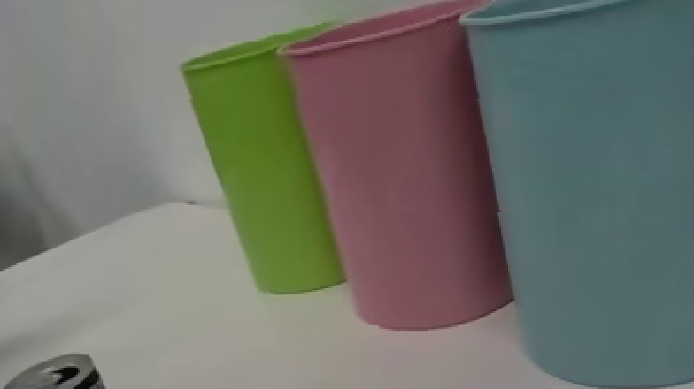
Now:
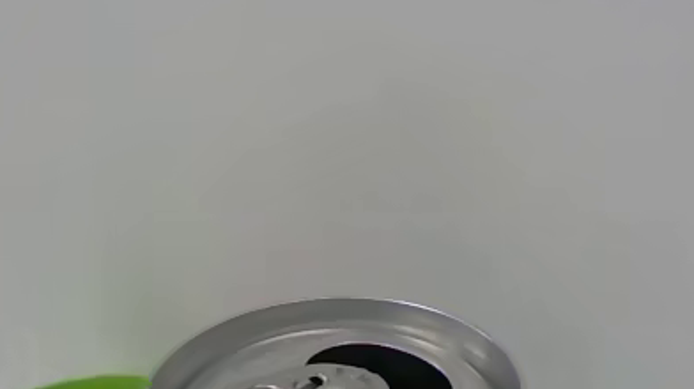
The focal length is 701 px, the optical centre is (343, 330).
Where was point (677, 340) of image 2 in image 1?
out of view
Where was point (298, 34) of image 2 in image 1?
out of view
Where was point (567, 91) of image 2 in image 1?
out of view
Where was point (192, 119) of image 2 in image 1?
out of view
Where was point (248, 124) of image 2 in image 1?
out of view
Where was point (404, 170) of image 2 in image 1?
out of view
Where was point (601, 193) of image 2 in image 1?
out of view
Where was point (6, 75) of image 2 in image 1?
out of view
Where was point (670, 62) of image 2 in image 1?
out of view
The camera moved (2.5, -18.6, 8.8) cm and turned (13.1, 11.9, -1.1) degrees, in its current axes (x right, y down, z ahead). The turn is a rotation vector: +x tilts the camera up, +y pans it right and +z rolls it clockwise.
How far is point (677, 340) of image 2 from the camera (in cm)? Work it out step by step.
Same point in image 1: out of view, so can't triangulate
Depth by eye ≈ 34.8 cm
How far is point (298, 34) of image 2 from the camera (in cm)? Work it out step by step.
Same point in image 1: out of view, so can't triangulate
Depth by eye ≈ 42.8 cm
